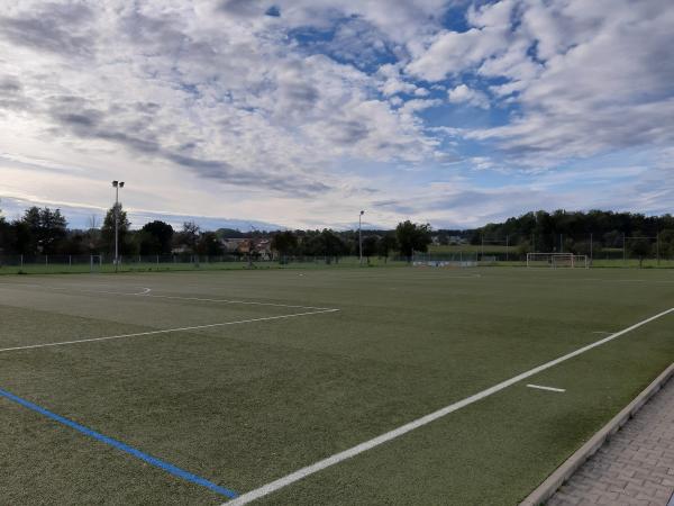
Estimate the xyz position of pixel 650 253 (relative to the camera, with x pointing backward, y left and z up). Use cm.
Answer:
(-7150, -4610, -8)

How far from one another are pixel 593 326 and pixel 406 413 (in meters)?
8.82

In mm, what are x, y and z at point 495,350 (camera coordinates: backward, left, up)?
(-9234, -3014, -1843)

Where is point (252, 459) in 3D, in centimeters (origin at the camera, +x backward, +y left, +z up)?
(-422, 74, -179)

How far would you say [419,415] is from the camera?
5402mm

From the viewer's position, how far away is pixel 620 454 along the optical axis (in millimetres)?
4438

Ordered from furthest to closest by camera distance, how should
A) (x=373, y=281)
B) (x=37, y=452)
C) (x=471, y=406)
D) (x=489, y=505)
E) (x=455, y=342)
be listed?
1. (x=373, y=281)
2. (x=455, y=342)
3. (x=471, y=406)
4. (x=37, y=452)
5. (x=489, y=505)

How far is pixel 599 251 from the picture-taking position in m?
74.2

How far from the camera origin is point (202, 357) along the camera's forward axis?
8.51 m

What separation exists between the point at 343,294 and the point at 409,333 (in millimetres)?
11233

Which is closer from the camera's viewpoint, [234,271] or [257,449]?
[257,449]

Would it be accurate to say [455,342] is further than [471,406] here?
Yes

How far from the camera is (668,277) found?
1497 inches

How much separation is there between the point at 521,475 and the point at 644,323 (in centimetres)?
1123

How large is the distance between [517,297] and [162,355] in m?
16.0

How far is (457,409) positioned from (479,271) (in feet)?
161

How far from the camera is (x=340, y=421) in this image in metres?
5.23

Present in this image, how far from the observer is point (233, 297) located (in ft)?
66.2

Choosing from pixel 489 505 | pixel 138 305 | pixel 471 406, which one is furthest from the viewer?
pixel 138 305

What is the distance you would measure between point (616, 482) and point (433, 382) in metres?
3.05

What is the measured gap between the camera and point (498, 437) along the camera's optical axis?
474cm

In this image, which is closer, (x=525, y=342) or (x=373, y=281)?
(x=525, y=342)

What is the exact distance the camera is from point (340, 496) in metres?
3.59
